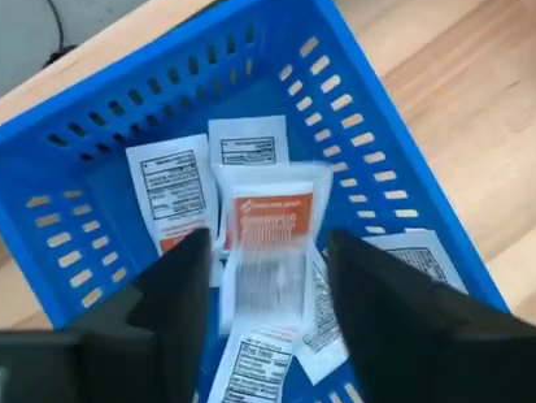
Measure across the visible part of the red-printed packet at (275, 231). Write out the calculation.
Physical size ~ 6.2 cm
Edge pixels: (273, 165), (278, 324)
Size in the image = sqrt((278 - 273)**2 + (324 - 165)**2) = 159 px
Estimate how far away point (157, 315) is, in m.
0.06
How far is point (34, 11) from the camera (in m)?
0.99
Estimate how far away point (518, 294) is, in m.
0.18
